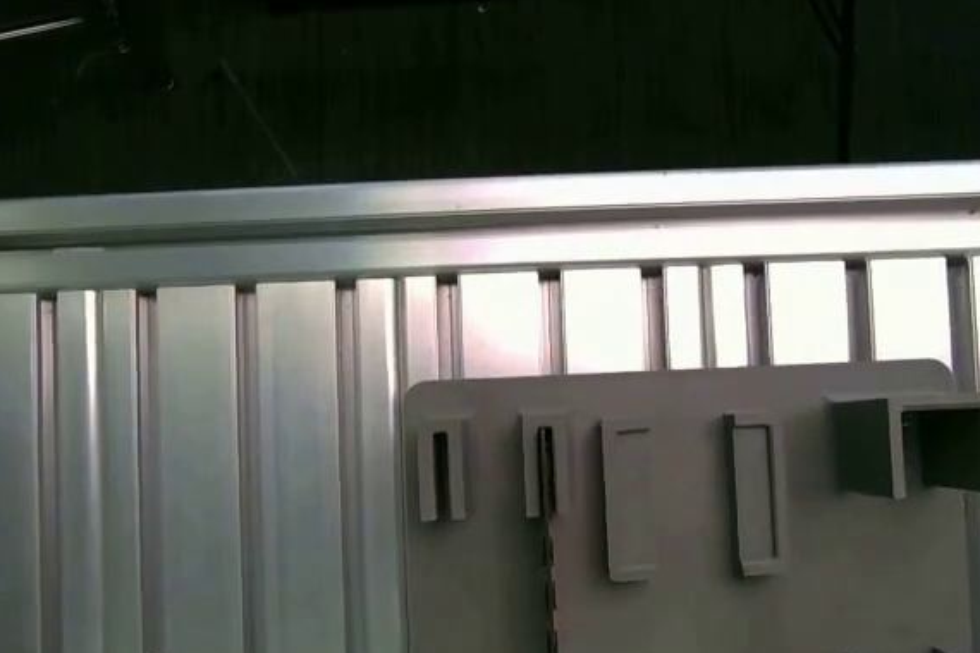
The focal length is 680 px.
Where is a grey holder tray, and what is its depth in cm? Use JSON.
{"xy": [760, 531], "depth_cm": 24.4}
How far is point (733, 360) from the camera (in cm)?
26.1
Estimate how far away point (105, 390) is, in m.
0.262
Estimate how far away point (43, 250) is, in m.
0.265
